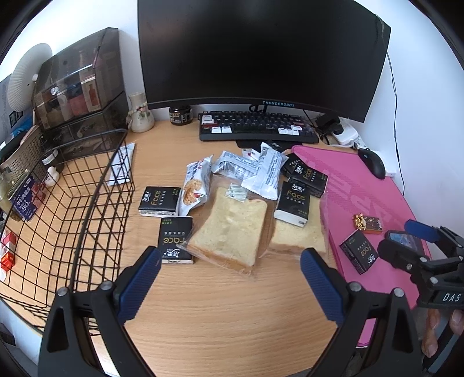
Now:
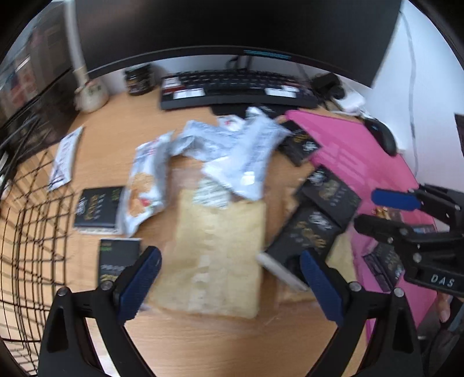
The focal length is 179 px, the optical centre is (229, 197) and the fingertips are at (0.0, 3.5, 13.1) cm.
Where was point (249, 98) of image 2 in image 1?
[265, 136]
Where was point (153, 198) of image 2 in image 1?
[201, 193]
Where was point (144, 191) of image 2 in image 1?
[196, 189]
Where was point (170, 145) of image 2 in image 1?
[211, 165]
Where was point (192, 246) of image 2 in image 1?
[221, 218]
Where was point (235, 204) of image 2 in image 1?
[249, 200]
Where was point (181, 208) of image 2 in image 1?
[217, 196]
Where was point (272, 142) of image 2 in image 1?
[279, 165]
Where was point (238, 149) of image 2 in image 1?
[261, 171]
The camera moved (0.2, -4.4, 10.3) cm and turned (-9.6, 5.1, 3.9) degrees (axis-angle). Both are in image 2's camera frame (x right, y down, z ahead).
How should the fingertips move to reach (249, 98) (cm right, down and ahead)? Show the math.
Match in image 1: (265, 136)
Lens distortion: too large to triangulate
Estimated depth ≈ 27.6 cm
Right of the camera ≈ 3.5 cm
Down from the camera ≈ -17.2 cm
From the fingertips = (right, down, depth) − fingertips = (3.5, -17.2, 27.6) − (0.0, 3.5, 13.1) = (3.5, -20.7, 14.5) cm
Between the fingers? no
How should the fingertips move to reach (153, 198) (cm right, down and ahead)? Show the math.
Match in image 1: (201, 193)
Lens distortion: small
Corrected for the turn = (201, 193) rotated by (9.6, -5.1, -3.9) degrees = (182, 165)
Disparity in y = 165 − 198 = -33 px
Pixels from centre = 165 − 197 = -32 px
Depth = (focal length × move down − pixels from centre × move ahead) / disparity = (179 × (-4.4) − (-32) × 10.3) / (-33) = (-787.6 − (-329.6)) / (-33) = -458 / (-33) = 13.9 cm
Right of the camera ≈ -6.4 cm
Down from the camera ≈ 0.1 cm
From the fingertips = (right, down, depth) − fingertips = (-6.4, 0.1, 13.9) − (0.0, 3.5, 13.1) = (-6.4, -3.4, 0.8) cm
Between the fingers? no
